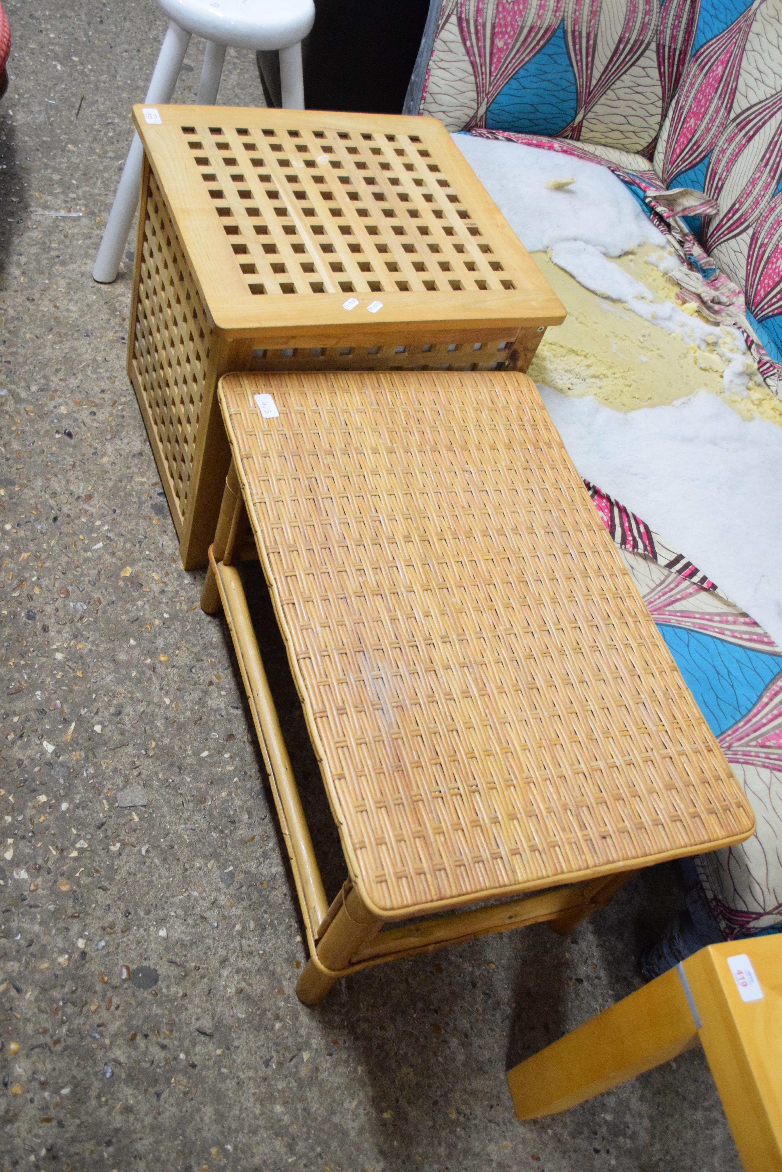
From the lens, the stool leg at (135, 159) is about 1.9 metres away.
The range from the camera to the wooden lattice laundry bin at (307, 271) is 1.5 metres.
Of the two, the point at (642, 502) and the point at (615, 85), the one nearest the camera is the point at (642, 502).
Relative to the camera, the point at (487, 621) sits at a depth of 1.3 metres.
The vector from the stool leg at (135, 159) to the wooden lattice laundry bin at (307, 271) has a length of 0.6 metres.
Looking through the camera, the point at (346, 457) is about 1.4 metres away.
